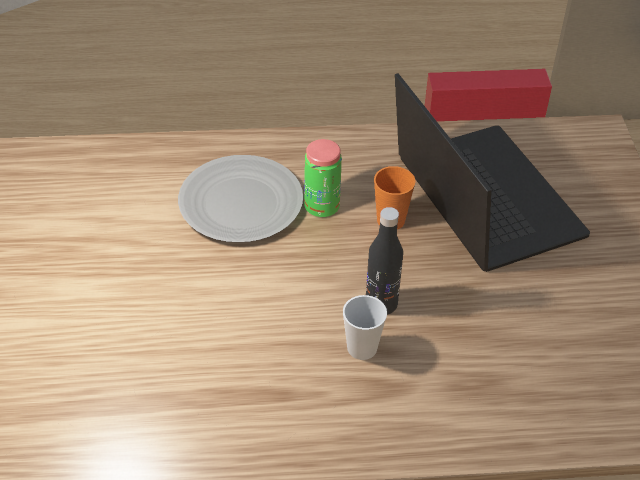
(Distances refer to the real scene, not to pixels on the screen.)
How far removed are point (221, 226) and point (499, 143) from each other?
621mm

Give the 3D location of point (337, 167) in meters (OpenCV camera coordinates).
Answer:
(0.033, -0.137, 1.961)

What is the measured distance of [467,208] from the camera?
1904 mm

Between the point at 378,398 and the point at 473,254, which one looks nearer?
the point at 378,398

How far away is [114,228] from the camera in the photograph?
2.018m

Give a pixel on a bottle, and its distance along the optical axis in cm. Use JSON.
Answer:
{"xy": [385, 262], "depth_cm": 177.8}

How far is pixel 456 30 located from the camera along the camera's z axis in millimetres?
4077

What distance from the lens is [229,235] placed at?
1.991 metres

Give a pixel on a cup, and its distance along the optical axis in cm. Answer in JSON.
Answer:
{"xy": [363, 317], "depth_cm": 181.1}

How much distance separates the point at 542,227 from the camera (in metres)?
2.022

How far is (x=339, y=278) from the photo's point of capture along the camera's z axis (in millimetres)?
1939

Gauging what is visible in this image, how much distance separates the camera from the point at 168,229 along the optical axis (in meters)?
2.019

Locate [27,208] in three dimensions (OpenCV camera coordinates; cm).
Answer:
(-57.8, -6.2, 205.2)

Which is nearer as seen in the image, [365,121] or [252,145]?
[252,145]

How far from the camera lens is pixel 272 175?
211.2 cm

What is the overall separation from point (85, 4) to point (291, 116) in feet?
3.536

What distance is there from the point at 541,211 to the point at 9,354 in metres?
1.040

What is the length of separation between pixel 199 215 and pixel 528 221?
644 mm

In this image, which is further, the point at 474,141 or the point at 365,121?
the point at 365,121
